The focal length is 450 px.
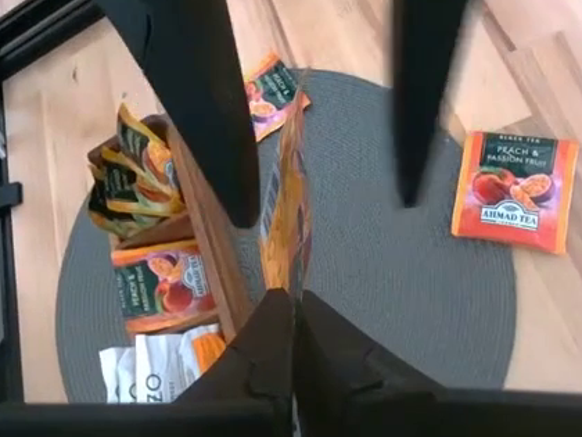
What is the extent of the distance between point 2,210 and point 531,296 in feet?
1.60

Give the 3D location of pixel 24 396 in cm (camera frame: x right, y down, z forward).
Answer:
(-24.4, 16.3, 38.0)

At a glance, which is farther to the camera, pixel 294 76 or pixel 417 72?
pixel 294 76

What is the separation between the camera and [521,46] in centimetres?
33.6

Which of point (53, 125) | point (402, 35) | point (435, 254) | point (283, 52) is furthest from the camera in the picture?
point (53, 125)

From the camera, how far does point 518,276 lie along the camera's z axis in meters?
0.29

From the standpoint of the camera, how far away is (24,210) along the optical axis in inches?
17.56

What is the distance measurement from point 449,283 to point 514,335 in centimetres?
4.7

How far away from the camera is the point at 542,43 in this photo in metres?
0.33

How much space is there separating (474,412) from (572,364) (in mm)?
285

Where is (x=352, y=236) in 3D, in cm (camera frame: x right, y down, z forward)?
(4.4, 1.3, 33.1)

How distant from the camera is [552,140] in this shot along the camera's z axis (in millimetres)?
308

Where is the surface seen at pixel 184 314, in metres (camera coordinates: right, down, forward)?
(-0.077, 0.069, 0.317)

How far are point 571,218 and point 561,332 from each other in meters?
0.07

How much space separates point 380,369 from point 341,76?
0.34 metres

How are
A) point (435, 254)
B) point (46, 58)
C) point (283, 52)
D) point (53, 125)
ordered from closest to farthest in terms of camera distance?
point (435, 254) → point (283, 52) → point (53, 125) → point (46, 58)

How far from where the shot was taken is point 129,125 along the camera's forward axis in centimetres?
32.0

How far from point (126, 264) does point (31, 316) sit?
0.523ft

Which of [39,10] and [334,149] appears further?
[39,10]

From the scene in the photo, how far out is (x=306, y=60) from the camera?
15.27 inches

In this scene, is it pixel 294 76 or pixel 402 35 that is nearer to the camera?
pixel 402 35

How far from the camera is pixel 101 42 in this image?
479 millimetres

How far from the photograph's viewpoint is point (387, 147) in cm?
34.3
